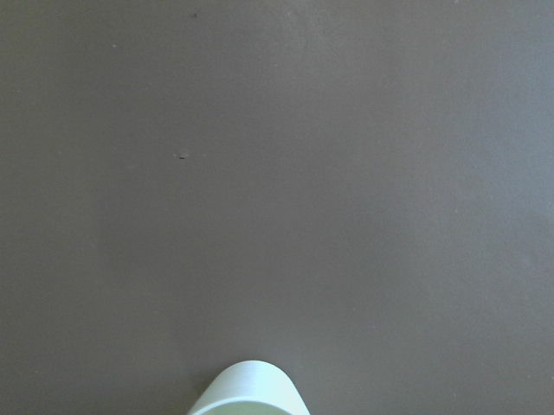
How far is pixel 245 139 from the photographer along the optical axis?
10.35 inches

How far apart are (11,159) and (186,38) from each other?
138 millimetres

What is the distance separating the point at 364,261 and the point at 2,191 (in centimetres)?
23.7

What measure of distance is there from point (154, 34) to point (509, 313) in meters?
0.298

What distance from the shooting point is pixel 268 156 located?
26.3 cm

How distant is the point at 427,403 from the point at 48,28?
13.68 inches

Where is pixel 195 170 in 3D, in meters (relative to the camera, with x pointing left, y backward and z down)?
(0.054, -0.260, -0.023)

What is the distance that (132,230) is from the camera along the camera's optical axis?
10.10 inches

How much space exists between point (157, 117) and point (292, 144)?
0.090 meters

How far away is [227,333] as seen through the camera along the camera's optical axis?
0.834 ft

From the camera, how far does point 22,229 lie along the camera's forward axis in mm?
254

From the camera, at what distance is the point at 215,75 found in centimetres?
26.5

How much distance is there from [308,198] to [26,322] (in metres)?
0.195

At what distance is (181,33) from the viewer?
0.874 feet

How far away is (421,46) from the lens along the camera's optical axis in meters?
0.272

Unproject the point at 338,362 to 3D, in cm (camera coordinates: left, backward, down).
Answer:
(-3.8, -25.6, 10.0)

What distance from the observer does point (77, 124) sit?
0.852ft

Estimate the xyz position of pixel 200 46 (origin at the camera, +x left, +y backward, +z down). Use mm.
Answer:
(52, -266, -107)
